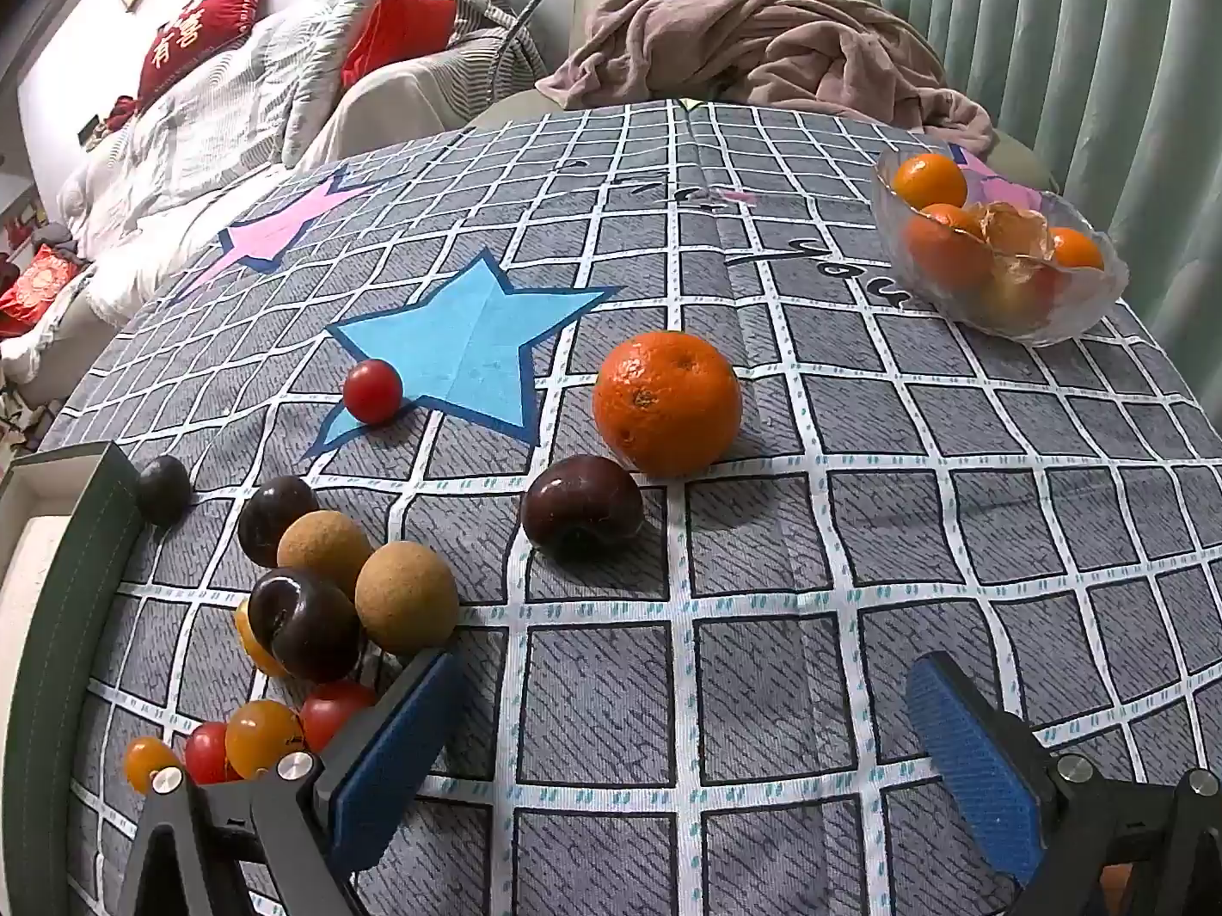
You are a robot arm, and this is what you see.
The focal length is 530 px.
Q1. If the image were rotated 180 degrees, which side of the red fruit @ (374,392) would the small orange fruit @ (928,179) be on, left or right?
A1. Left

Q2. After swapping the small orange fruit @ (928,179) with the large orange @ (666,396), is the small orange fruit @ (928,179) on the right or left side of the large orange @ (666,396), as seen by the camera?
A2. Left

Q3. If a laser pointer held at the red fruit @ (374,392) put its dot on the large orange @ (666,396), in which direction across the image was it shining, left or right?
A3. Right

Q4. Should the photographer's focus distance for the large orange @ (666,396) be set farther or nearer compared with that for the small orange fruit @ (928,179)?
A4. Nearer

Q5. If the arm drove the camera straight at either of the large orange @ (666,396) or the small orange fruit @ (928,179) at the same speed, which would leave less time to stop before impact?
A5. The large orange

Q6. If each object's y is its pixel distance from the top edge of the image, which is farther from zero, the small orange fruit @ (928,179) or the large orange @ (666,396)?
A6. The large orange

